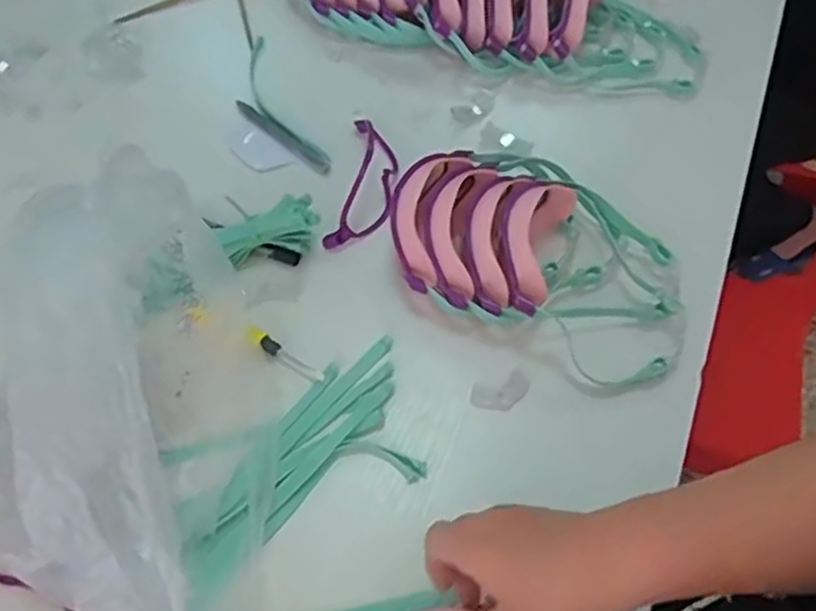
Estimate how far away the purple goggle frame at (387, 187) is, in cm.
69.1
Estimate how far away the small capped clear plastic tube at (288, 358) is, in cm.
60.0
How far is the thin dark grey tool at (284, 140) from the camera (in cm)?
74.5
